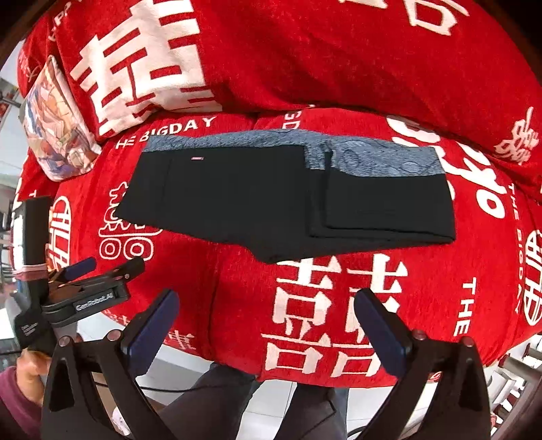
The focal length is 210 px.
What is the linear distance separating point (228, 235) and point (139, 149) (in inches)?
12.72

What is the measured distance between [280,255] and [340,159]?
16.4 cm

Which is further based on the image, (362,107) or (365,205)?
(362,107)

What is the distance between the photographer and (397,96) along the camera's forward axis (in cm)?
24.6

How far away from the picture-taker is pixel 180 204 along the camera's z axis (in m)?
0.329

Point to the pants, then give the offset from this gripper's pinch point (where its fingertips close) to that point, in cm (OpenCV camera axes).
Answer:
[271, 203], offset (0.5, -7.5, 17.3)

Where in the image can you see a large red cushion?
(305, 50)

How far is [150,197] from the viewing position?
0.335 m

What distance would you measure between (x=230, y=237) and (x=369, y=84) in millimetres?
334

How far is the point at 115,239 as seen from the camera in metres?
0.353

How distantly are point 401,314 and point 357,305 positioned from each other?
22.2 centimetres

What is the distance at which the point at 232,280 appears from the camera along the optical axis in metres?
0.313

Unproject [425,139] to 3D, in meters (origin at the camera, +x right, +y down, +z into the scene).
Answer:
(0.317, -0.181, 0.296)

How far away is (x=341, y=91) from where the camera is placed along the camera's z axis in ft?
0.930

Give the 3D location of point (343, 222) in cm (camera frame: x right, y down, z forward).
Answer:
(9.9, -1.0, 25.8)

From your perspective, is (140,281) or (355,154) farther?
(140,281)

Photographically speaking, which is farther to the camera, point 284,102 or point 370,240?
point 284,102

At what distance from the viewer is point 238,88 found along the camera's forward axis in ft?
0.989

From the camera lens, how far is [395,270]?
0.260 metres
